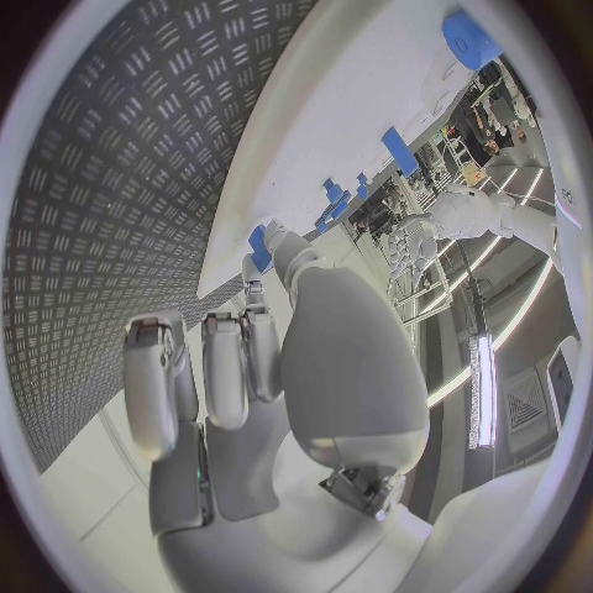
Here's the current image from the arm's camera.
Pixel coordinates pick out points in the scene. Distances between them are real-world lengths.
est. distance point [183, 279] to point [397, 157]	8 inches.
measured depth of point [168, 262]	3 inches.
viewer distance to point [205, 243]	4 inches.
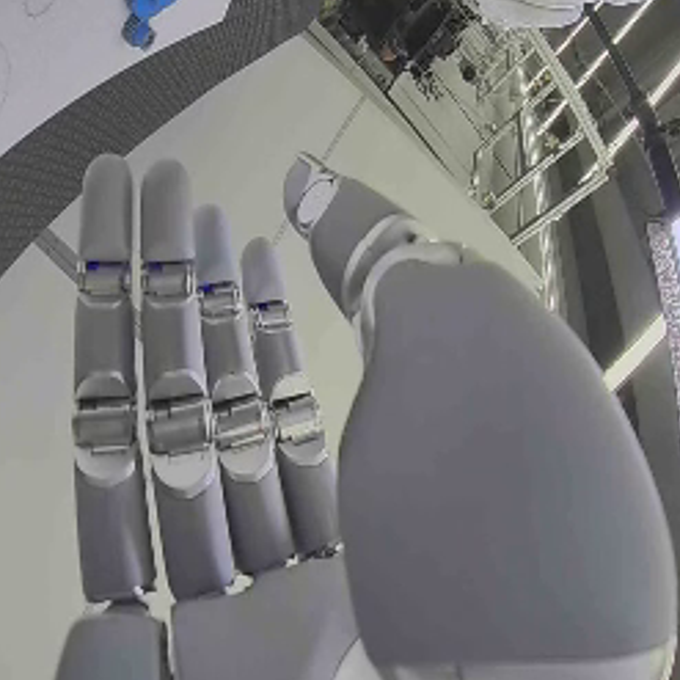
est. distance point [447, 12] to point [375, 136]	32 inches.
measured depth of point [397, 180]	51 inches.
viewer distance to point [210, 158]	43 inches.
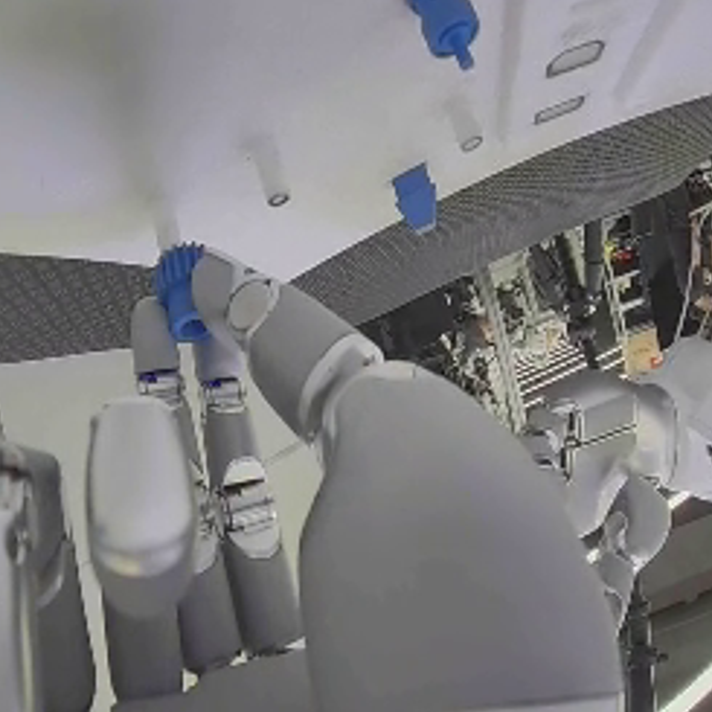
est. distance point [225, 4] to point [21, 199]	3 inches.
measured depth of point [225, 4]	3 inches.
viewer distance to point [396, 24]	4 inches.
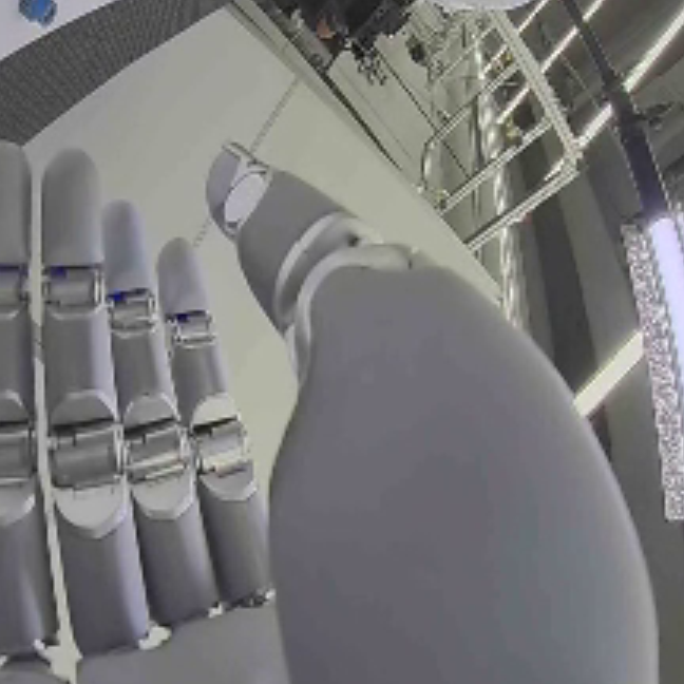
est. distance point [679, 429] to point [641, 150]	14 inches.
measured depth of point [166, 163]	44 inches.
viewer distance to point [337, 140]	52 inches.
